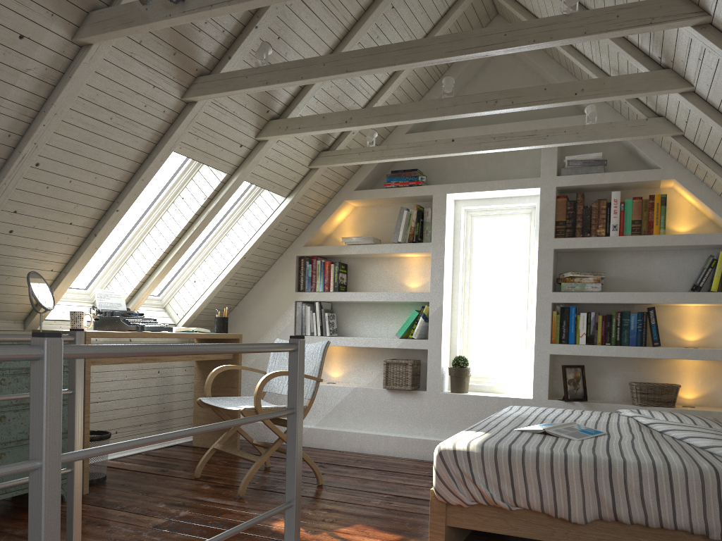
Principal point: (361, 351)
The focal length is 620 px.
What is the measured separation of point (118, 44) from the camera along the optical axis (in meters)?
2.40

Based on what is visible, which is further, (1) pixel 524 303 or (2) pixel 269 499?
(1) pixel 524 303

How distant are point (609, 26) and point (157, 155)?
200 centimetres

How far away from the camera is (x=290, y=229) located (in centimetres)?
440

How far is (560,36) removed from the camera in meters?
2.15

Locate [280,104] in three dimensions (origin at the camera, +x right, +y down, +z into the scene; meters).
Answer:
(-0.42, -1.31, 3.29)

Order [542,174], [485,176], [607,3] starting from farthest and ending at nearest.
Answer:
[485,176] > [542,174] > [607,3]

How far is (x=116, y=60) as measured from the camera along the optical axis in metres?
2.45

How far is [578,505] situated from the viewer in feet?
6.65

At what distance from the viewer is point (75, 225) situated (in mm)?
3011

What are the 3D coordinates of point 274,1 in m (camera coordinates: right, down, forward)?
(-0.27, -1.10, 1.96)

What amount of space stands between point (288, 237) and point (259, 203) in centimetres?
42

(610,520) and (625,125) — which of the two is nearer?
(610,520)

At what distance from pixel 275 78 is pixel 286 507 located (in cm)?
186

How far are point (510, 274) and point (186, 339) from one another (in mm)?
2370

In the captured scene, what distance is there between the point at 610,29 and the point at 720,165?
135 cm

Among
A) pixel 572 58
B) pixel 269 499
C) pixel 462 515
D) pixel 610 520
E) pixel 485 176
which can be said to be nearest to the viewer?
pixel 610 520

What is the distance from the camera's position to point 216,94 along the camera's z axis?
2.75m

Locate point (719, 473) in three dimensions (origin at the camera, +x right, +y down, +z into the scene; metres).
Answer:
(1.09, 0.37, 1.88)

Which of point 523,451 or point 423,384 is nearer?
point 523,451

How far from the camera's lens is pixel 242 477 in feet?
11.5

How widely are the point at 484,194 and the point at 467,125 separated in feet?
1.78

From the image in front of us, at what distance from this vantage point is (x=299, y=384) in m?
1.64
